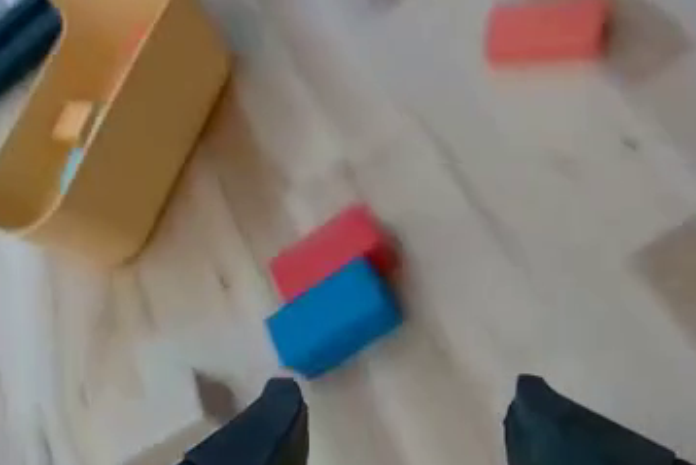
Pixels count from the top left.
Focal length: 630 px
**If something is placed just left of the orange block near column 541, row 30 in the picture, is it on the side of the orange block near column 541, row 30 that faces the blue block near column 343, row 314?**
yes

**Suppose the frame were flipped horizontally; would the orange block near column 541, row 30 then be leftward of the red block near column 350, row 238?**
yes

